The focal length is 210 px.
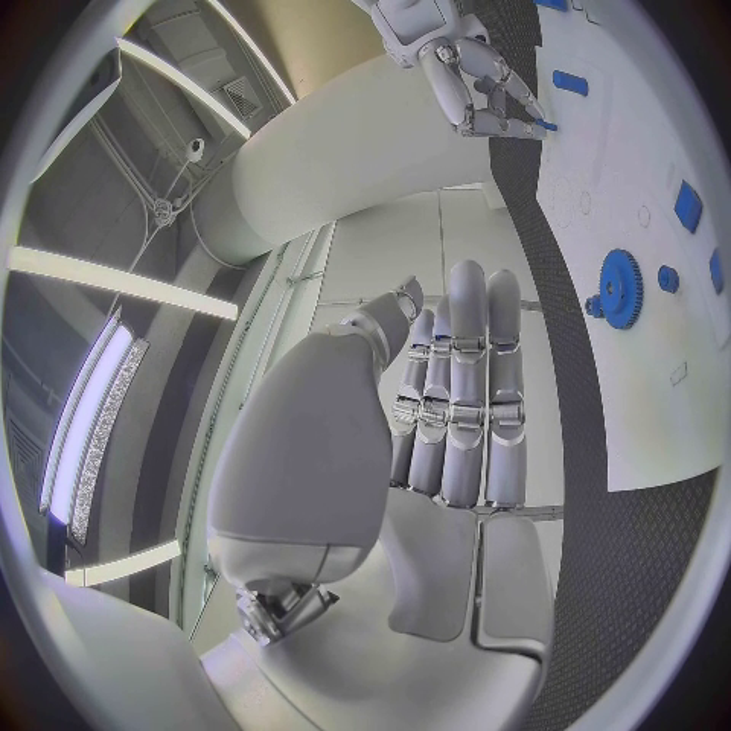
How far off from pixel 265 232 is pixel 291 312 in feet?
2.16

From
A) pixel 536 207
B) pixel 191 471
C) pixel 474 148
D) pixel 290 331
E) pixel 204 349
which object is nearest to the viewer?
pixel 536 207

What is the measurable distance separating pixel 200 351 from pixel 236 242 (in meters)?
0.76

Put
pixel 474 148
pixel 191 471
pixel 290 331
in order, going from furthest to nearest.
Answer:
pixel 290 331
pixel 191 471
pixel 474 148

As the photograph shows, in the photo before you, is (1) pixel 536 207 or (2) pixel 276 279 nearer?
(1) pixel 536 207

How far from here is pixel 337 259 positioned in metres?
1.49

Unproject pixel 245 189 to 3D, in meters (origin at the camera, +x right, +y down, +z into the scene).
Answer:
(-0.830, -0.952, 1.052)

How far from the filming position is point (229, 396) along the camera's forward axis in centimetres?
132.5

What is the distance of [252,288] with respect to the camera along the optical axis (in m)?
1.60

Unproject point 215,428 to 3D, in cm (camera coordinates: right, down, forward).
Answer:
(-106.9, 34.7, 118.0)

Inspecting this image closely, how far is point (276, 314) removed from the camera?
1872 millimetres

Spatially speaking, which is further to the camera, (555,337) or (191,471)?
(191,471)

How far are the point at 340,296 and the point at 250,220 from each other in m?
0.85

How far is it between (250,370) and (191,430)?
615mm

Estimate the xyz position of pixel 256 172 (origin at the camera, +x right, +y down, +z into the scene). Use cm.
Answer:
(-71.3, -97.9, 97.5)

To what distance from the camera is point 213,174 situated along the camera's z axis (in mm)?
1111

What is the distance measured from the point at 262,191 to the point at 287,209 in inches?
7.73

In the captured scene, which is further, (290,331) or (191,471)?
(290,331)

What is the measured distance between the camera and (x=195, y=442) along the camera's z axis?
3.306 ft

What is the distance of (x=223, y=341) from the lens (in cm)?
134.4

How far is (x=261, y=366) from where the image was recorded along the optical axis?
161.4 centimetres

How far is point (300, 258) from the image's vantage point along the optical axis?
7.103 ft

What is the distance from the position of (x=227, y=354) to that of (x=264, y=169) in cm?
105.0
